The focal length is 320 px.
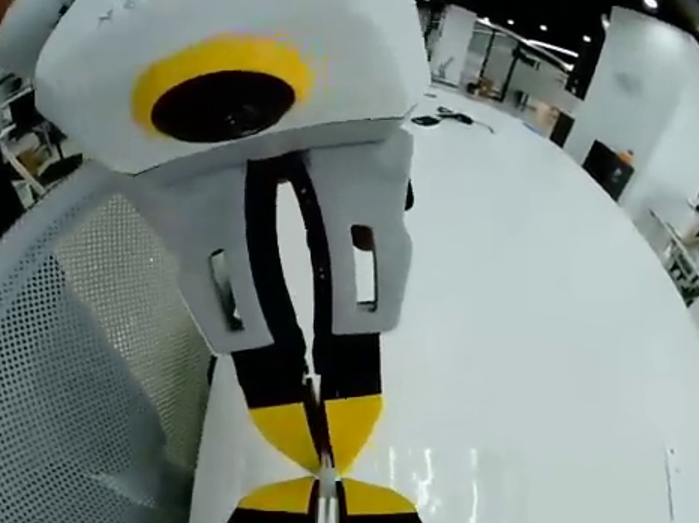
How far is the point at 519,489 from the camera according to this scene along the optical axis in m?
0.182

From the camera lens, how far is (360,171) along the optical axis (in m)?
0.090

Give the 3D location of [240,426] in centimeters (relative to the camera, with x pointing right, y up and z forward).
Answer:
(-7.5, -11.1, 18.7)

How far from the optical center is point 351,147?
86mm

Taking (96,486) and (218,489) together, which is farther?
(218,489)

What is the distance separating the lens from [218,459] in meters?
0.166

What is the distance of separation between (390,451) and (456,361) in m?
0.105

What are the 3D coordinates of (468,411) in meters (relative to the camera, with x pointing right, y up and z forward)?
(0.102, -0.119, 0.228)

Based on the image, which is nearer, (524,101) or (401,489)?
(401,489)

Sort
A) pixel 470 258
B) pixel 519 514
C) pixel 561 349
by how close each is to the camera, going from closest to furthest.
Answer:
pixel 519 514, pixel 561 349, pixel 470 258

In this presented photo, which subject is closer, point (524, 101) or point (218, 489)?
point (218, 489)

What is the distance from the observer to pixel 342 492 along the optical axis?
0.085 meters

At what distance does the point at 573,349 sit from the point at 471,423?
0.198m

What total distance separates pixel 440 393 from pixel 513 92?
6462 millimetres

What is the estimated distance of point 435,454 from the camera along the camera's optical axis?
0.647ft

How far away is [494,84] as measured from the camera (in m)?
4.845

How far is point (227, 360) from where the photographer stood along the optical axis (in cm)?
22.1

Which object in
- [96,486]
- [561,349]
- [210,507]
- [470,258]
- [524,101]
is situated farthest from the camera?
[524,101]

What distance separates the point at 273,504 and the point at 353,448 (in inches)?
1.79

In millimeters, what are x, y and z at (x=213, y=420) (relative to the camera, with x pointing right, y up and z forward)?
(-95, -108, 185)

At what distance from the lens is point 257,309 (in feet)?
0.324

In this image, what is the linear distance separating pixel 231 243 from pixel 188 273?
0.061 ft

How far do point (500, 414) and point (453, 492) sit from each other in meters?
0.085
